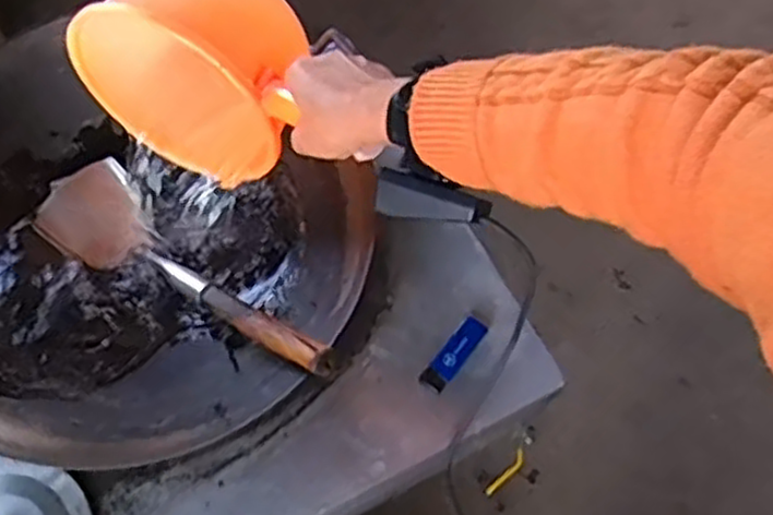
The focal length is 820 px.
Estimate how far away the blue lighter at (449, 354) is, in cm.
72.3
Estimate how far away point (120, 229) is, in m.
0.691
